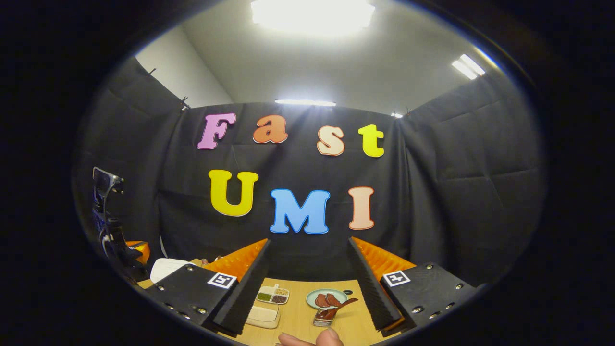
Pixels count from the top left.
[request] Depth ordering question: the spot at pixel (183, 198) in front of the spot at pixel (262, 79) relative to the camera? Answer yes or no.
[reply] yes
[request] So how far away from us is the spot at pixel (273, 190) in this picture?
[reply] 34.3 inches
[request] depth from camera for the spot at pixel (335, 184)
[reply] 36.0 inches
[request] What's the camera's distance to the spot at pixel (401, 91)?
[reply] 79.0 inches
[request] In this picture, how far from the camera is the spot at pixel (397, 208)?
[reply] 34.3 inches
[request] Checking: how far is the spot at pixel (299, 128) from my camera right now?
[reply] 38.4 inches
